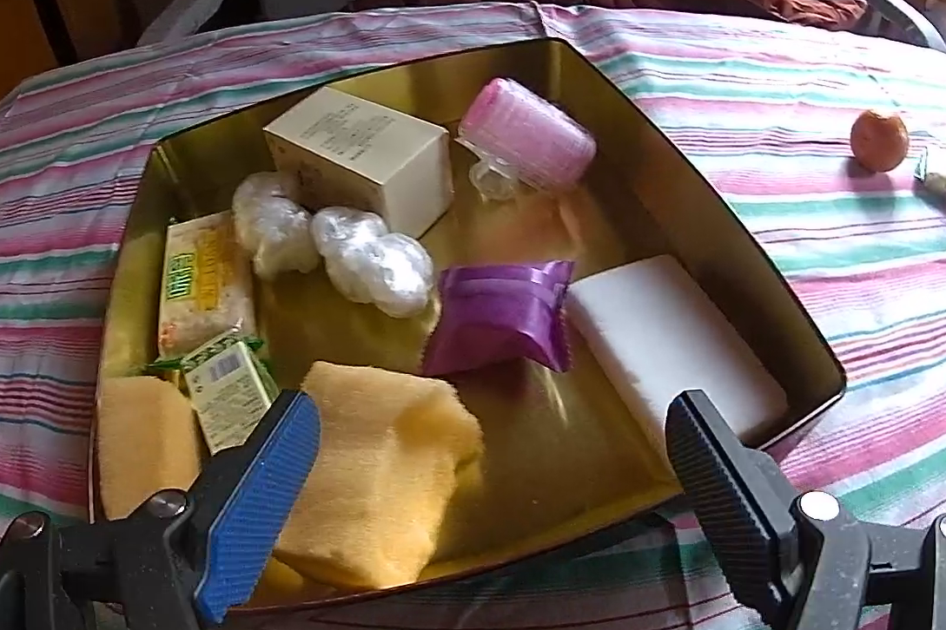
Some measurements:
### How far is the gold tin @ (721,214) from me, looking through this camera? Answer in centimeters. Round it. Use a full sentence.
Looking through the camera, the gold tin @ (721,214) is about 22 cm away.

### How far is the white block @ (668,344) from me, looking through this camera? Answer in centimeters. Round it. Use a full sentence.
Looking through the camera, the white block @ (668,344) is about 21 cm away.

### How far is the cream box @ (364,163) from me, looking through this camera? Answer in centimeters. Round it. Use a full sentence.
Looking through the camera, the cream box @ (364,163) is about 25 cm away.

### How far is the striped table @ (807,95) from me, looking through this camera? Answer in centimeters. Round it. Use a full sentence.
Looking through the camera, the striped table @ (807,95) is about 40 cm away.

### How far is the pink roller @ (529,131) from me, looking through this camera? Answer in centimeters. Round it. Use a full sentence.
Looking through the camera, the pink roller @ (529,131) is about 27 cm away.

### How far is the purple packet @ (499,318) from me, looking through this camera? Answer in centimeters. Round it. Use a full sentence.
Looking through the camera, the purple packet @ (499,318) is about 21 cm away.

